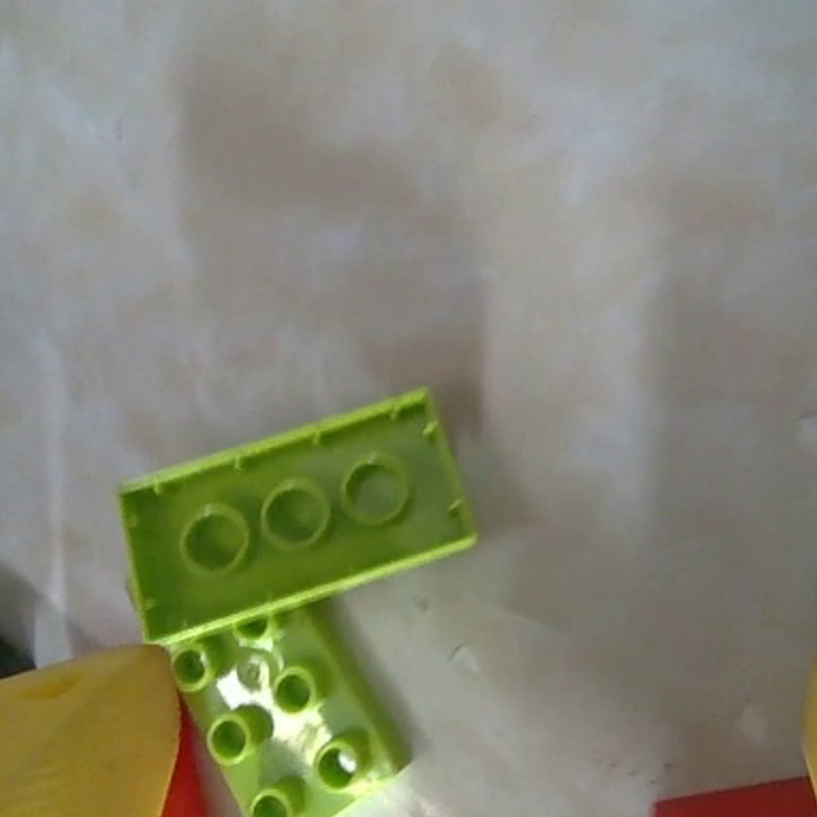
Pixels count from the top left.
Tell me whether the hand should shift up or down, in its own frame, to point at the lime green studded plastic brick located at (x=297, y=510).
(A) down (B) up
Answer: A
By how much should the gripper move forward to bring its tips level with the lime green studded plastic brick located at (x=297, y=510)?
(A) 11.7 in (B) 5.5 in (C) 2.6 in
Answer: C
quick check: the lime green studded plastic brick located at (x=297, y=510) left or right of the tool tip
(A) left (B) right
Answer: A
